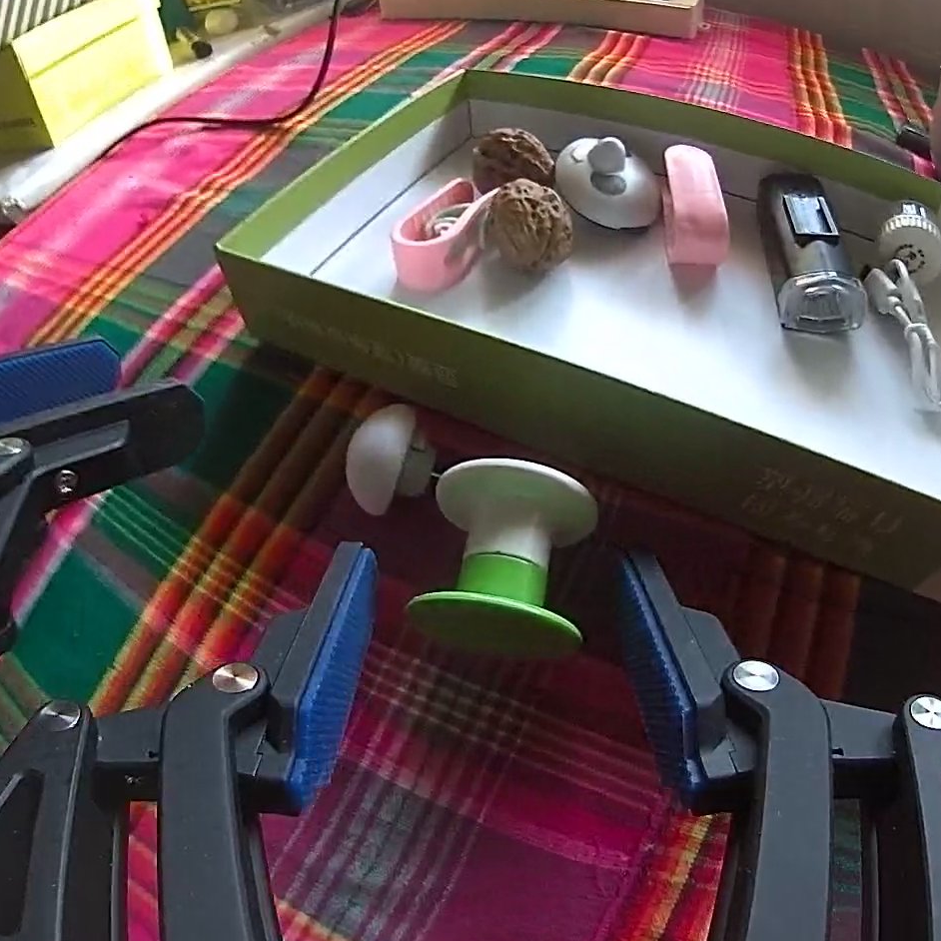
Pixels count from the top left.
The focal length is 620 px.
Which is the more faraway one, the white round gadget at column 390, row 462 or the pink clip at column 694, row 205? Answer: The pink clip is farther.
The white round gadget at column 390, row 462 — how wide is it in reality? In inches, please. Answer: Close to 0.8 inches.
